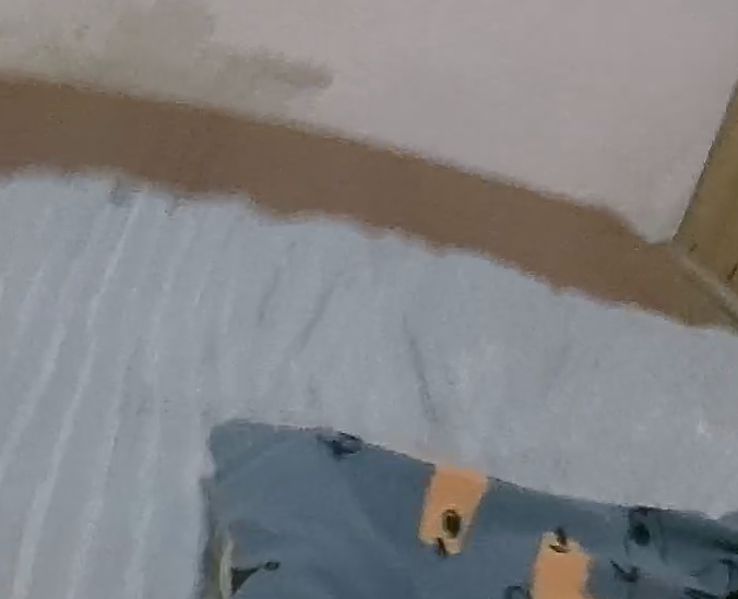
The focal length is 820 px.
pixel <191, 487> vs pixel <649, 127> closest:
pixel <191, 487>
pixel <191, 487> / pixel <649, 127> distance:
1.41 metres
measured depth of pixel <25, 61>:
1.30 metres
